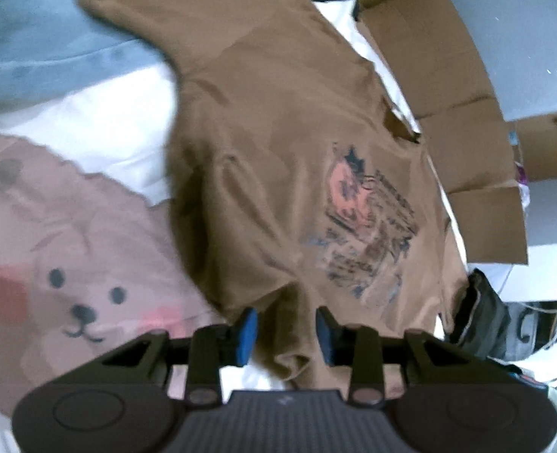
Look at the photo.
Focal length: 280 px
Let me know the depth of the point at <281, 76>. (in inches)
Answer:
9.5 inches from the camera.
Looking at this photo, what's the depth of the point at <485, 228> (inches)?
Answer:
That's 21.8 inches.
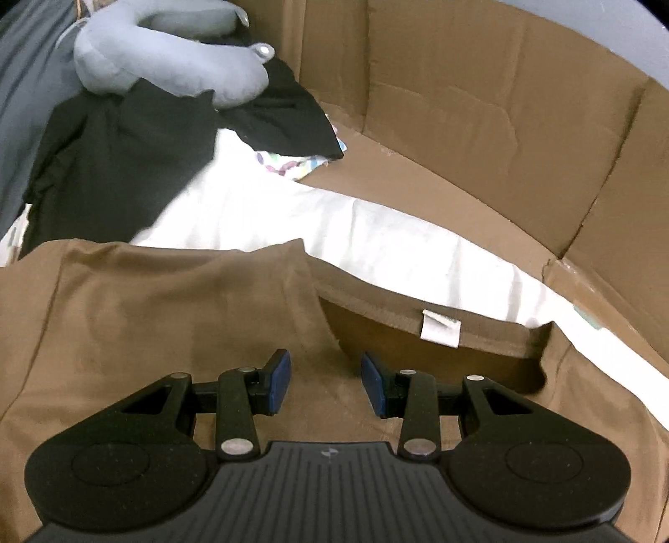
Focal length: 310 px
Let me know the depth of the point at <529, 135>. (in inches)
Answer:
10.5 inches from the camera.
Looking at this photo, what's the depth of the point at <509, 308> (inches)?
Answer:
That's 8.5 inches.
